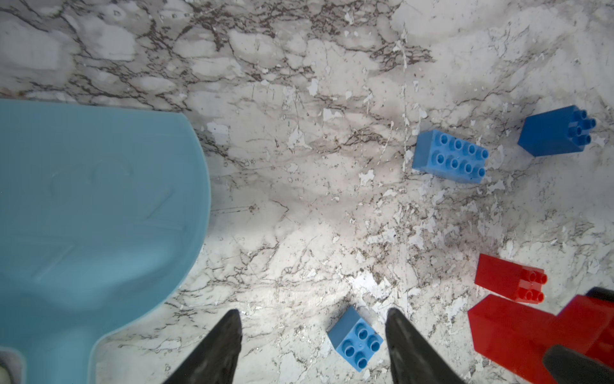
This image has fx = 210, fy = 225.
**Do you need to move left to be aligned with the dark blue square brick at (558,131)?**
No

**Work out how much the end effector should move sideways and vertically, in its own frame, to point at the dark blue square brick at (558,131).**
0.239 m right, then 0.047 m up

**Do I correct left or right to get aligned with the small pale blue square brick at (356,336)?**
Right

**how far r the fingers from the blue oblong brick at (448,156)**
0.178 m

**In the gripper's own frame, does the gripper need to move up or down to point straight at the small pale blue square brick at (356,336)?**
Down

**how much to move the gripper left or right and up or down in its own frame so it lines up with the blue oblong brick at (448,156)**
0.125 m right, then 0.031 m up

